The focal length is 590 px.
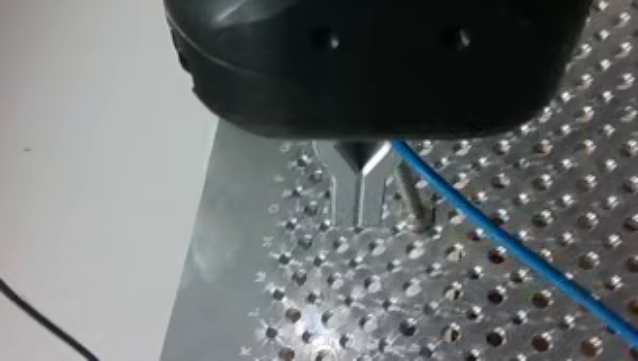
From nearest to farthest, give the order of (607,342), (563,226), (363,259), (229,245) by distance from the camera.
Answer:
(607,342), (563,226), (363,259), (229,245)

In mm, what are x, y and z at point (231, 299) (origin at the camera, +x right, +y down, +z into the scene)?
(-48, 65, 322)

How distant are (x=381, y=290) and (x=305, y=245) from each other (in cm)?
4.9

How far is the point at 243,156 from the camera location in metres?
0.360

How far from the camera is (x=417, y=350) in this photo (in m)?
0.284

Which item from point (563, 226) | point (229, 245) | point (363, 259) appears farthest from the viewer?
point (229, 245)

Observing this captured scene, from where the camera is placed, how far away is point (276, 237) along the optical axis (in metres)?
0.330

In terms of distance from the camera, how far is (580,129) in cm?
30.7

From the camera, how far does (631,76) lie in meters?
0.311

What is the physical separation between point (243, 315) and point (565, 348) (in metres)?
0.158

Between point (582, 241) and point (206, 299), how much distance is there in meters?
0.196

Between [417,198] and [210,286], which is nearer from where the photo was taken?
[417,198]

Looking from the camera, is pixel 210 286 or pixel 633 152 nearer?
pixel 633 152

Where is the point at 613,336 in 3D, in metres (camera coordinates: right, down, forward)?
(0.130, 0.069, 0.264)

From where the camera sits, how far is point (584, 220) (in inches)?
11.38

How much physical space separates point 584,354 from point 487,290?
0.159 ft

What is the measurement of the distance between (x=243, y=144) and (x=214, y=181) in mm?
29

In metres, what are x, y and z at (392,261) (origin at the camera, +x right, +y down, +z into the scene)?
(0.038, 0.042, 0.306)

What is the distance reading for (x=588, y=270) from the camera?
0.910 feet

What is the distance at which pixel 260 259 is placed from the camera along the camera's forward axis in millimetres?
327

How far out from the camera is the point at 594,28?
33.0cm

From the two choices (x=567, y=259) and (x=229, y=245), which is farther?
(x=229, y=245)

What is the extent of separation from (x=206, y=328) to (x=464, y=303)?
0.136 meters
